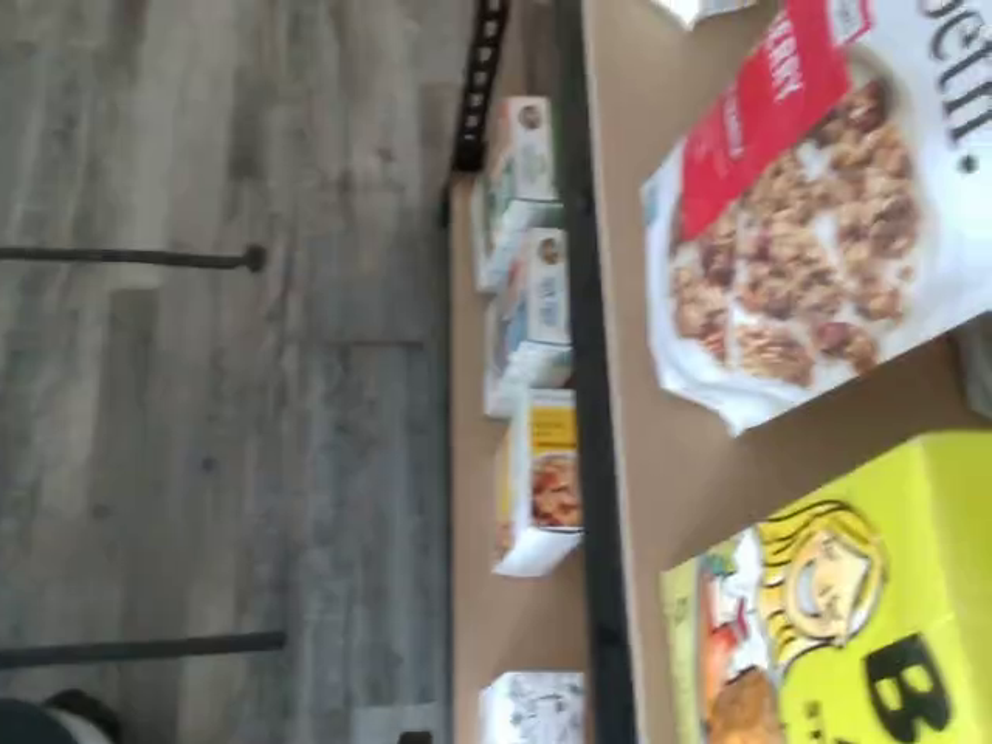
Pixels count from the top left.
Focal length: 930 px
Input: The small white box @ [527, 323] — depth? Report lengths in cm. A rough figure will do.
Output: About 88 centimetres
